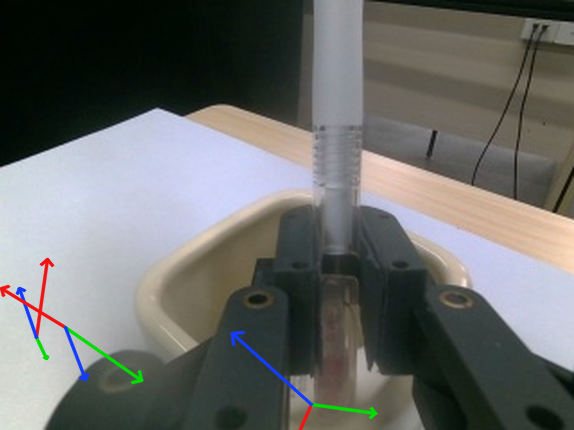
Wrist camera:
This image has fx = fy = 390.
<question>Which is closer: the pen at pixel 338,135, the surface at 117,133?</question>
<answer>That's the pen at pixel 338,135.</answer>
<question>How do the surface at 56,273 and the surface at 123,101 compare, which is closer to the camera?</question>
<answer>It looks like the surface at 56,273 is nearer.</answer>
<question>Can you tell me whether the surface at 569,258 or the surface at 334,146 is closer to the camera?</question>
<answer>The surface at 334,146 is closer.</answer>
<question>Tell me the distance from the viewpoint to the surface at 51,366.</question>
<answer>The surface at 51,366 sits about 8.5 inches away.</answer>
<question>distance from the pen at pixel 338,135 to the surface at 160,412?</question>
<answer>Around 2.6 inches.</answer>
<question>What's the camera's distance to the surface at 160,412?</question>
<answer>Around 2.1 inches.</answer>
